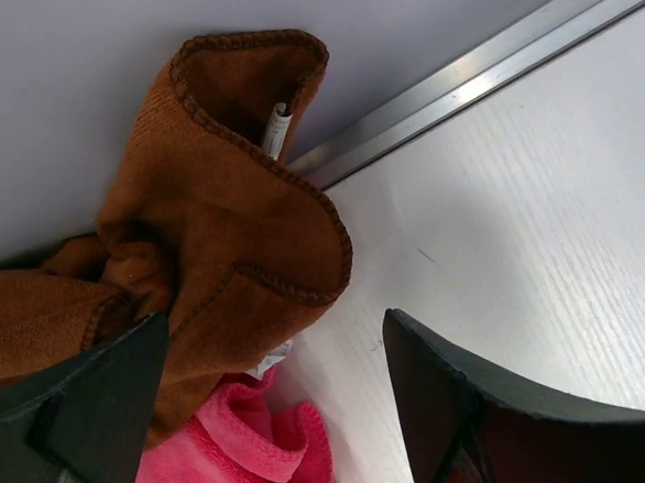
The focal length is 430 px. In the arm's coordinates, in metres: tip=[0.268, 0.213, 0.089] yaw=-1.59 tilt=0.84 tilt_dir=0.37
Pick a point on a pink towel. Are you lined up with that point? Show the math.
Pink towel: pixel (238, 453)
Spot straight below the gripper: (299, 306)
Offset right in the picture ≈ -0.035 m
Offset up in the picture ≈ -0.074 m
Picture right, in the arm's axes = (cos(yaw), sin(yaw)) = (cos(-1.59), sin(-1.59)) = (-0.019, -1.000)
Picture up, in the arm's axes = (-sin(yaw), cos(yaw)) = (1.000, -0.019)
Move = offset right · picture right + offset up · picture up = -0.035 · (-0.019, -1.000) + (-0.074) · (1.000, -0.019) = (-0.073, 0.036) m
Goal = tip + move = (0.268, 0.213) + (-0.073, 0.036) = (0.195, 0.249) m
Length of the move = √((-0.073)² + 0.036²) = 0.081 m
Lined up (within 0.02 m)? 0.081 ≥ 0.02, so no
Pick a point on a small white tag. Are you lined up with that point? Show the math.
Small white tag: pixel (276, 129)
Spot straight below the gripper: (299, 306)
Offset right in the picture ≈ -0.010 m
Offset up in the picture ≈ 0.069 m
Picture right, in the arm's axes = (cos(yaw), sin(yaw)) = (cos(-1.59), sin(-1.59)) = (-0.019, -1.000)
Picture up, in the arm's axes = (-sin(yaw), cos(yaw)) = (1.000, -0.019)
Move = offset right · picture right + offset up · picture up = -0.010 · (-0.019, -1.000) + 0.069 · (1.000, -0.019) = (0.069, 0.009) m
Goal = tip + move = (0.268, 0.213) + (0.069, 0.009) = (0.337, 0.222) m
Length of the move = √(0.069² + 0.009²) = 0.070 m
Lined up (within 0.02 m)? 0.070 ≥ 0.02, so no
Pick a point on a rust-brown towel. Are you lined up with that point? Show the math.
Rust-brown towel: pixel (216, 233)
Spot straight below the gripper: (299, 306)
Offset right in the picture ≈ -0.049 m
Offset up in the picture ≈ 0.027 m
Picture right, in the arm's axes = (cos(yaw), sin(yaw)) = (cos(-1.59), sin(-1.59)) = (-0.019, -1.000)
Picture up, in the arm's axes = (-sin(yaw), cos(yaw)) = (1.000, -0.019)
Move = offset right · picture right + offset up · picture up = -0.049 · (-0.019, -1.000) + 0.027 · (1.000, -0.019) = (0.028, 0.048) m
Goal = tip + move = (0.268, 0.213) + (0.028, 0.048) = (0.296, 0.261) m
Length of the move = √(0.028² + 0.048²) = 0.056 m
Lined up (within 0.02 m)? 0.056 ≥ 0.02, so no
